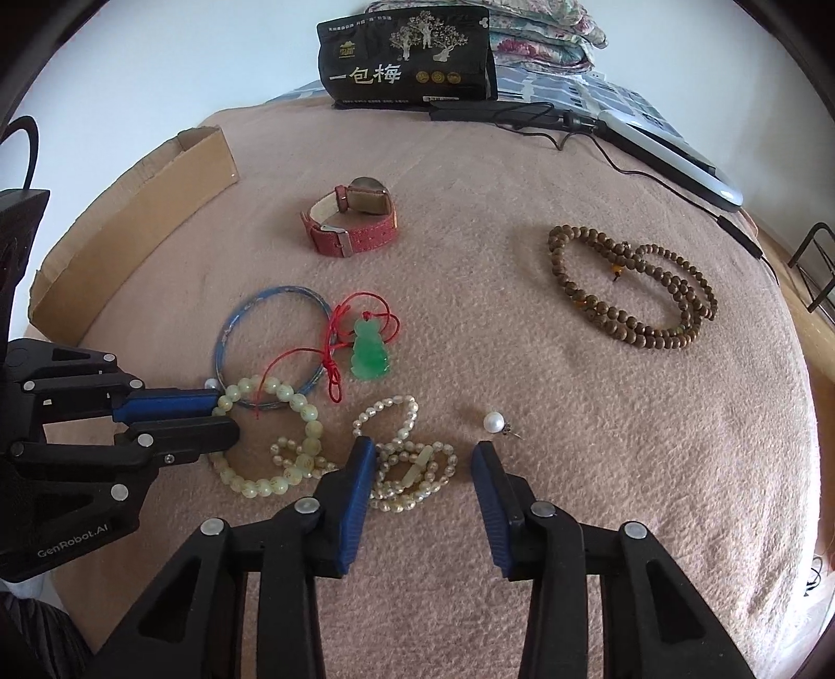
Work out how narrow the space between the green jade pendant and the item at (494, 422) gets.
1.8 in.
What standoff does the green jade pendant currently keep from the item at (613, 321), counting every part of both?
3.6 in.
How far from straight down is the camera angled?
33°.
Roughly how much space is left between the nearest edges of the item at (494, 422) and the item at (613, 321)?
2.8 in.
